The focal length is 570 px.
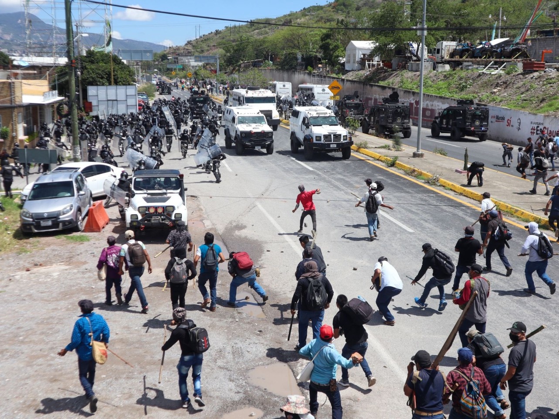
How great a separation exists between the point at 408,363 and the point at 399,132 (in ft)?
93.5

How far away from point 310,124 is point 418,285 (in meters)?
17.0

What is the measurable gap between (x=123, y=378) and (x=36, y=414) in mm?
1247

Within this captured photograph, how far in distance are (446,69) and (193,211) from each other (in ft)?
135

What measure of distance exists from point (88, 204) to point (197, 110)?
3174 cm

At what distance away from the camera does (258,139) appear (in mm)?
29253

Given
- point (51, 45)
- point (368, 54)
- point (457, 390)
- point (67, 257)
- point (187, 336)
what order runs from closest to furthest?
point (457, 390), point (187, 336), point (67, 257), point (51, 45), point (368, 54)

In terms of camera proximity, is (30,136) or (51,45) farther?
(51,45)

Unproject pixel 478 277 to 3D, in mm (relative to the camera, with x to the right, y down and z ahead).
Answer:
(2865, 978, 8129)

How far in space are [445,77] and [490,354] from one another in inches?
1866

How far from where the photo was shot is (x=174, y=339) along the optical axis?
707 cm

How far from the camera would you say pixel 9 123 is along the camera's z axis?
98.1 feet

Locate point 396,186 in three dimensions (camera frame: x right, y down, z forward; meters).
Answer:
(4.42, -0.88, 21.37)

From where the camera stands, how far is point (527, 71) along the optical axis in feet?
135

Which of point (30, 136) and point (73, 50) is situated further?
point (30, 136)

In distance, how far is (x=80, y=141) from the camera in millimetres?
28084

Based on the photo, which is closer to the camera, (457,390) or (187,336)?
(457,390)

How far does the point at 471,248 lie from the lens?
10.0 metres

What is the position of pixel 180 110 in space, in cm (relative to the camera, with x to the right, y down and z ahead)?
(-806, -803, 4642)

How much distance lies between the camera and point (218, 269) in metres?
10.6

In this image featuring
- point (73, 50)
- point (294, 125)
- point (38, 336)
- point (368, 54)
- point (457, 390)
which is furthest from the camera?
point (368, 54)

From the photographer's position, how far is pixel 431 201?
18.7 metres

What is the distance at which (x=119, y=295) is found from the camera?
34.9 feet
